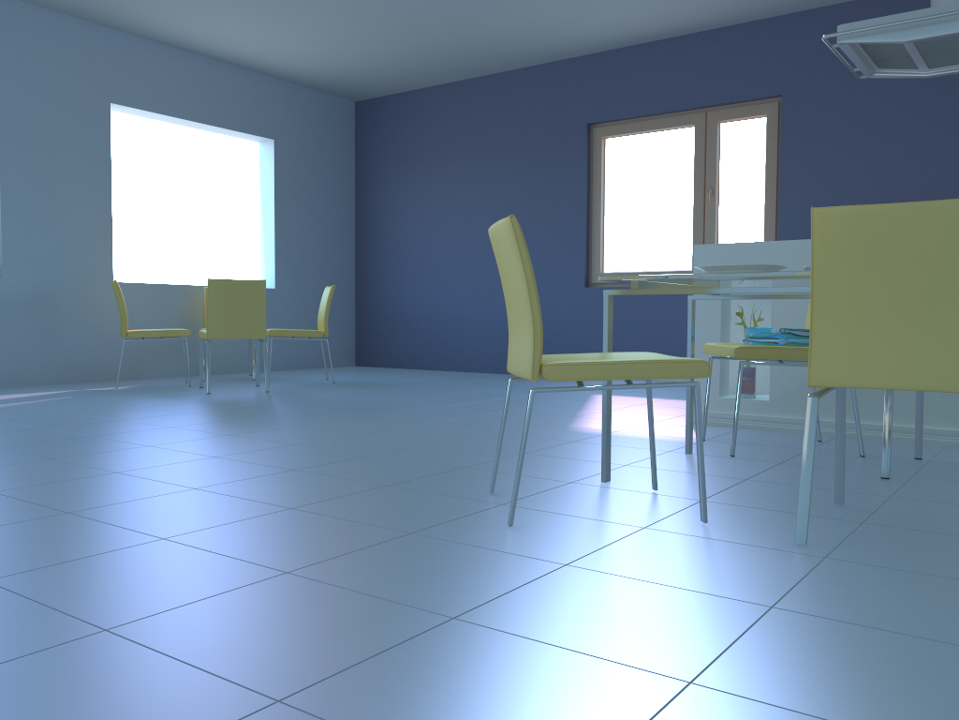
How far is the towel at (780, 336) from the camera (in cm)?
301.1
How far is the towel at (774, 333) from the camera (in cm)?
300.8
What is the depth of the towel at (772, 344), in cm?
301.5
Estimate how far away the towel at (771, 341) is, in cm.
300.9
